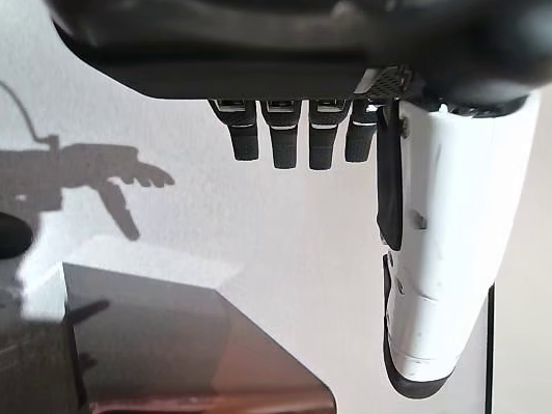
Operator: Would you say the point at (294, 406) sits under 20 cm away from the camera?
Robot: no
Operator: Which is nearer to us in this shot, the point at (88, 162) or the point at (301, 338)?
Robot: the point at (88, 162)
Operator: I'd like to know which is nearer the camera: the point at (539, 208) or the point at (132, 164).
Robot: the point at (132, 164)
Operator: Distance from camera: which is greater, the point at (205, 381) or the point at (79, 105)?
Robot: the point at (79, 105)
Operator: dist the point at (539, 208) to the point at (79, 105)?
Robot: 162.4 cm
